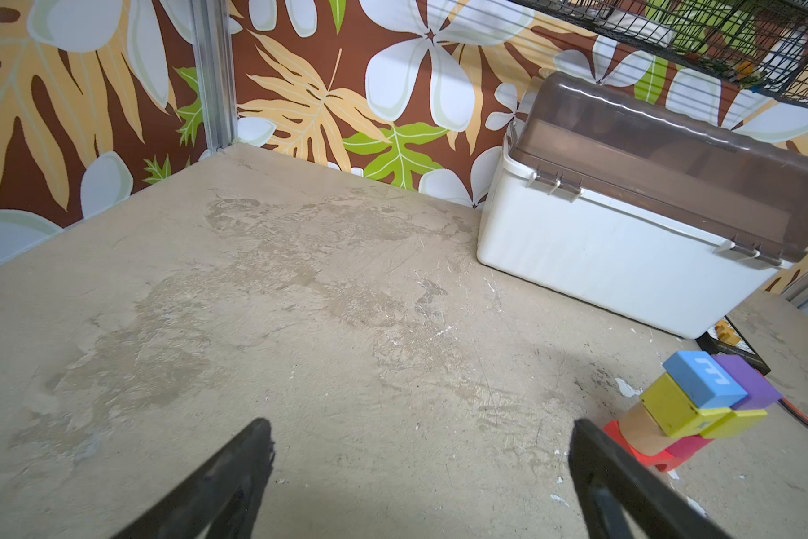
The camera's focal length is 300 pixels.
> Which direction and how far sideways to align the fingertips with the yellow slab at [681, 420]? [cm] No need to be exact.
Right 17 cm
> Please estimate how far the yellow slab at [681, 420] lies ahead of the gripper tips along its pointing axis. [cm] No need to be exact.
7 cm
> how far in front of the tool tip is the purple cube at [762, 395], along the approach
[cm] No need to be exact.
7 cm
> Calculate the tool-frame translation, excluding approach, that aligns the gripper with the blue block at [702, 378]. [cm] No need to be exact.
Right 17 cm, down 5 cm
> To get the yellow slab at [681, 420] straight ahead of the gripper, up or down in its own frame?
Down
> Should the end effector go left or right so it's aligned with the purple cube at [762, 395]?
Right
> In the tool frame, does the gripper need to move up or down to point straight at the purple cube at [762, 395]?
Down
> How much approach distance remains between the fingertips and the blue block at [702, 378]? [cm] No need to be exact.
7 cm
